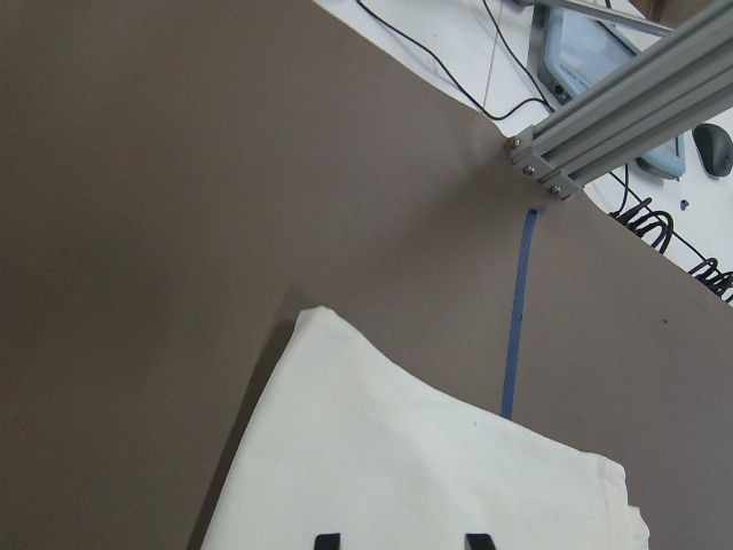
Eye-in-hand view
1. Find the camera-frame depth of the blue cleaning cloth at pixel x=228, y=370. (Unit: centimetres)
Blue cleaning cloth not visible.
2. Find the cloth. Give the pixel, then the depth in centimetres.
x=401, y=481, 30.2 centimetres
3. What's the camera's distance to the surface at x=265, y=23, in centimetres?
36.1 centimetres.
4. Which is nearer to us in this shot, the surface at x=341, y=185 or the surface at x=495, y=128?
The surface at x=341, y=185.
